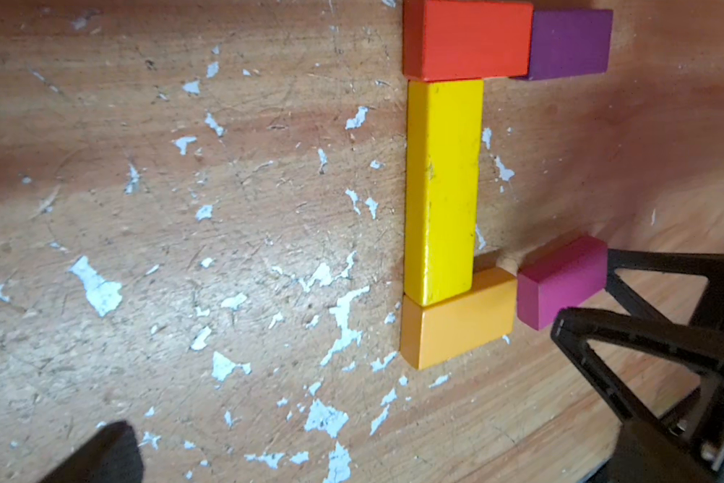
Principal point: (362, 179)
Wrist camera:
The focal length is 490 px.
Describe the yellow bar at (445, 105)'s position with the gripper's fingertips as the reference point: three values x, y, z in centimetres, camera axes x forward, y left, z up.
[9.9, -2.9, 7.6]
